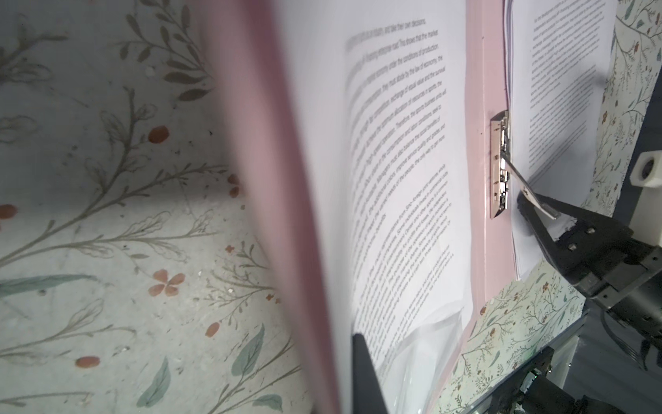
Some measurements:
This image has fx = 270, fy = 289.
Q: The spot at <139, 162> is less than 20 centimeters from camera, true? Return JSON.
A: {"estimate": true}
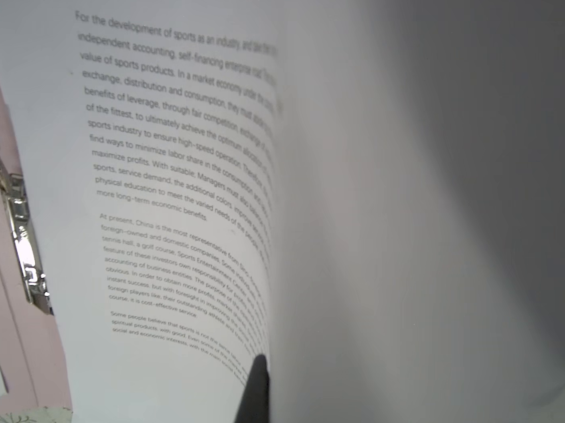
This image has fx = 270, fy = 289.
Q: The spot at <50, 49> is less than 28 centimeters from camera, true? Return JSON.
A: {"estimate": true}
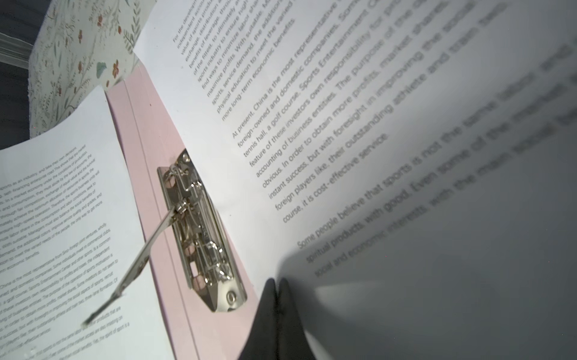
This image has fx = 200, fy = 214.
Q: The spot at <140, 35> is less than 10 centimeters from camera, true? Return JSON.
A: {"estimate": false}
